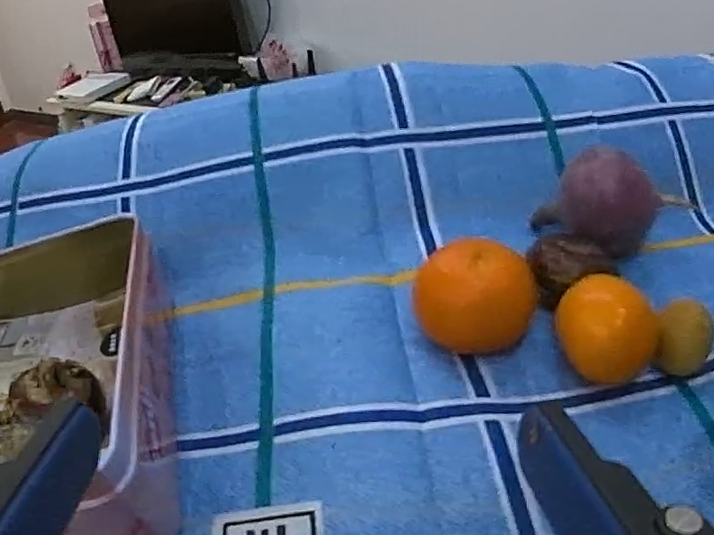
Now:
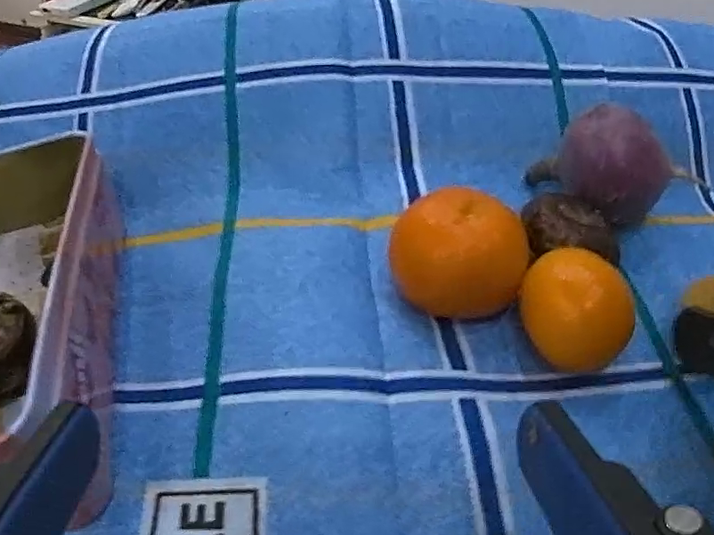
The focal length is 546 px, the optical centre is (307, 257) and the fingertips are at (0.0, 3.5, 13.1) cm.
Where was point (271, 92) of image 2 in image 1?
[295, 168]
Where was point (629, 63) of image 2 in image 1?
[617, 105]
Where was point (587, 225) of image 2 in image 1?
[587, 255]
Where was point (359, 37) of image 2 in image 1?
[370, 112]
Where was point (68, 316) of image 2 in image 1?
[138, 374]
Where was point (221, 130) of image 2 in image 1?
[254, 205]
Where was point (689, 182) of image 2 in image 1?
[682, 208]
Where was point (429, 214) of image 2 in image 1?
[444, 265]
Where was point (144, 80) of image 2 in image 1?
[180, 164]
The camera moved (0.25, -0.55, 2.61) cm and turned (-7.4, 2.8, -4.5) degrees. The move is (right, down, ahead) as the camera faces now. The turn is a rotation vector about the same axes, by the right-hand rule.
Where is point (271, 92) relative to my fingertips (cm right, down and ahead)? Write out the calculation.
Same point in image 1: (295, 168)
Lens distortion: small
Corrected for the turn = (295, 168) rotated by (7.4, -2.8, 4.5) degrees = (278, 92)
Parallax in x = 278 - 271 = 7 px, too small to triangulate
Depth by eye: about 24.8 cm
Right of the camera: about -1.7 cm
Down from the camera: about -7.7 cm
Offset = (right, down, depth) - fingertips = (-1.7, -7.7, 24.8) - (0.0, 3.5, 13.1) = (-1.7, -11.2, 11.7) cm
Between the fingers? no
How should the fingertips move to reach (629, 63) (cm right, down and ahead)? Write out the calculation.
Same point in image 1: (617, 105)
Lens distortion: too large to triangulate
Depth by eye: about 23.0 cm
Right of the camera: about 16.4 cm
Down from the camera: about -9.8 cm
Offset = (right, down, depth) - fingertips = (16.4, -9.8, 23.0) - (0.0, 3.5, 13.1) = (16.4, -13.3, 9.9) cm
Between the fingers? no
